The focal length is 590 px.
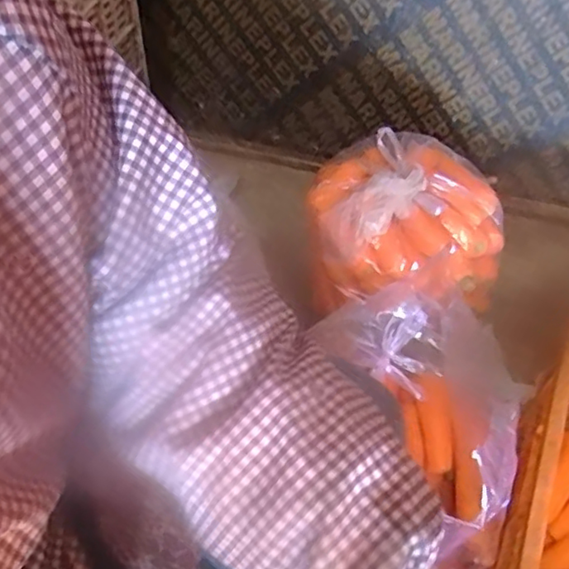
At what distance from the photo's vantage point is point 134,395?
0.991 feet

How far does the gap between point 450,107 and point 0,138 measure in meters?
0.935

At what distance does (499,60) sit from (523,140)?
0.471 ft

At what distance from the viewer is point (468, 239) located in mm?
707

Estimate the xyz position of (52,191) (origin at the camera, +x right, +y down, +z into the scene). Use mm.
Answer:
(-86, -34, 218)

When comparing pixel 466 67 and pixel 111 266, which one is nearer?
pixel 111 266

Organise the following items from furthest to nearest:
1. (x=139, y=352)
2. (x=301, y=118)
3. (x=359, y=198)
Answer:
(x=301, y=118)
(x=359, y=198)
(x=139, y=352)

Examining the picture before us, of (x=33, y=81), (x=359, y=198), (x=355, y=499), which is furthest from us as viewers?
(x=359, y=198)

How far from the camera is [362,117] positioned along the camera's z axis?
1.070m

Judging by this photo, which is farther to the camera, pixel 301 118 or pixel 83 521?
pixel 301 118

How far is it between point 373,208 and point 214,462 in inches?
18.53

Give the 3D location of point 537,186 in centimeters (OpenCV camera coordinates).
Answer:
(45.1, -17.5, 105.0)

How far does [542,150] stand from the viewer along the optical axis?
3.318 feet

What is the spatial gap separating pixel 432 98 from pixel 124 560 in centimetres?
88.6

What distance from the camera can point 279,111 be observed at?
1142 mm

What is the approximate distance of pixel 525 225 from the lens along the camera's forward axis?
1.051 m

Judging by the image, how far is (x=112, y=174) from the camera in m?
0.268

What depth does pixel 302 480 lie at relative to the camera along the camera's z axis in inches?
10.08

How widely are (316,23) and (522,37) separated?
0.336 m

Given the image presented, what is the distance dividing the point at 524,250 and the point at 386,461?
857mm

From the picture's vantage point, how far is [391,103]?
1.050 meters

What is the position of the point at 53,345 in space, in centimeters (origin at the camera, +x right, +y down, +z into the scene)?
(-10.1, 2.7, 25.8)

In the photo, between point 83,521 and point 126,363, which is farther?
point 83,521
